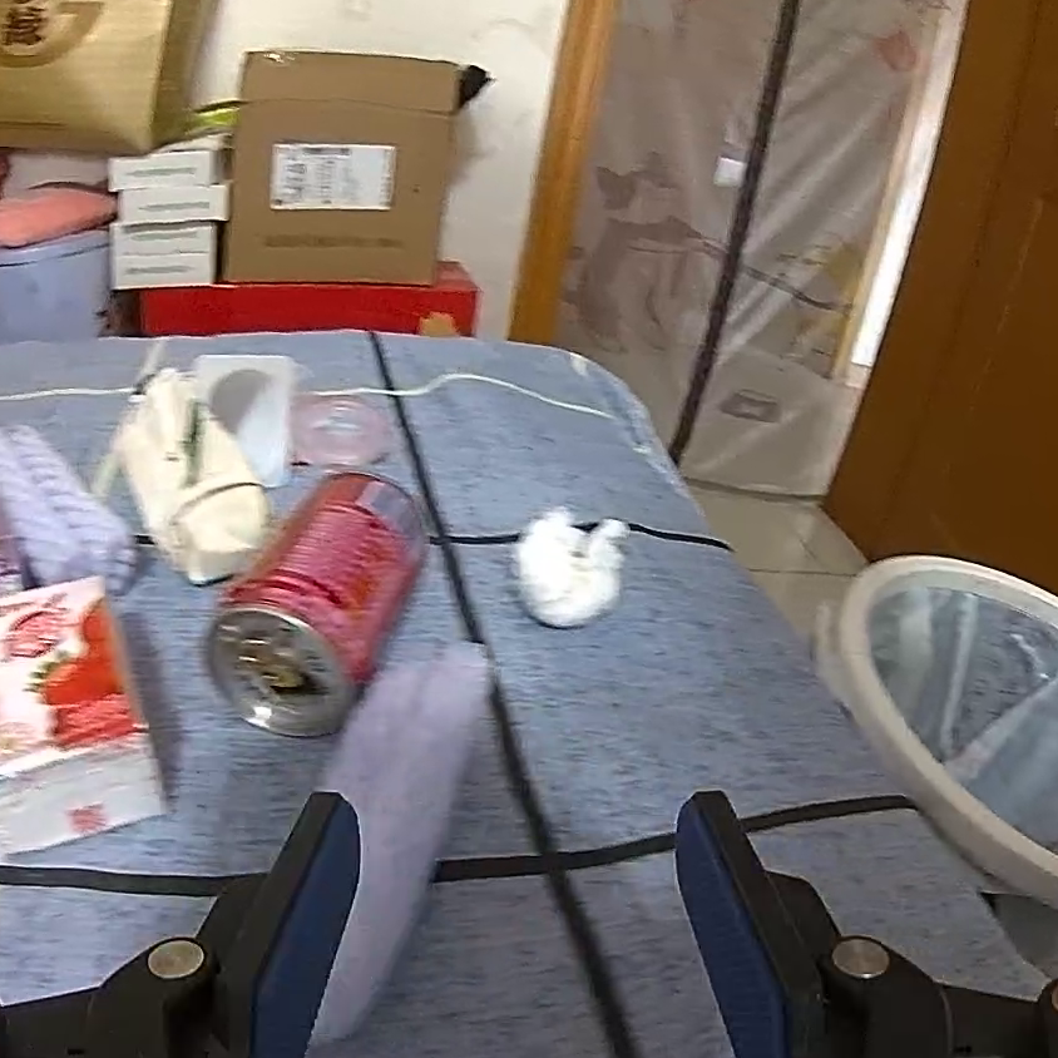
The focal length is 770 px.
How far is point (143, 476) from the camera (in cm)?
28.3
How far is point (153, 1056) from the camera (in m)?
0.06
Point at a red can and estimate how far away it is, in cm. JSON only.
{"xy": [331, 603], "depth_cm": 21.3}
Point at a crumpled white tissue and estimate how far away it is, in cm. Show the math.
Position in the image: (569, 565)
Edge pixels: (512, 561), (621, 577)
Size in pixels = √((621 - 512)² + (577 - 561)²) = 110 px
Actual size ≈ 4.1 cm
Depth = focal length · actual size / size in pixels = 770 · 4.1 / 110 = 28.7 cm
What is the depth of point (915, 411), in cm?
131.9
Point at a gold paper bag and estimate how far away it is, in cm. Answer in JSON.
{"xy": [74, 20], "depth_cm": 49.2}
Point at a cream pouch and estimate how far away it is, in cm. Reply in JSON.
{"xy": [187, 484], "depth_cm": 27.1}
